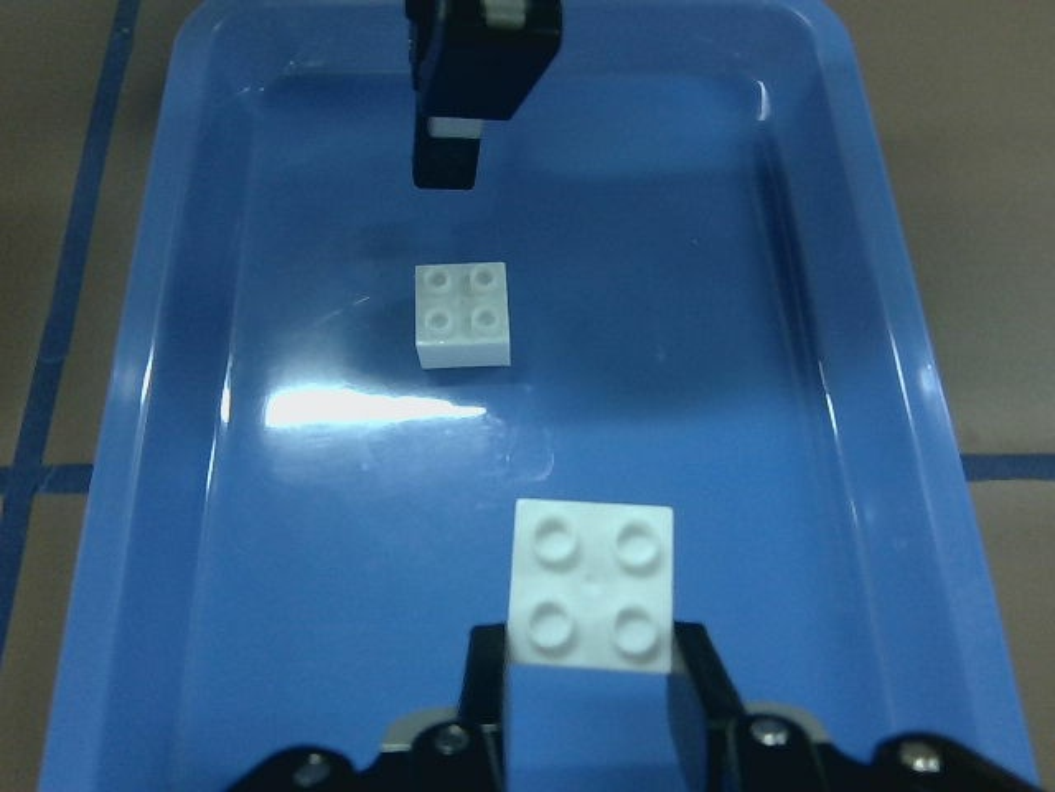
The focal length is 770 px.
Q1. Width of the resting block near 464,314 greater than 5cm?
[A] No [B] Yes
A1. [A]

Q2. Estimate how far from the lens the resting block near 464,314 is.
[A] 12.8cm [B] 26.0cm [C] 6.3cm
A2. [B]

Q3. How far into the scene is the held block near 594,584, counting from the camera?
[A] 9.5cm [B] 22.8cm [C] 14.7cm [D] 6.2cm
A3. [C]

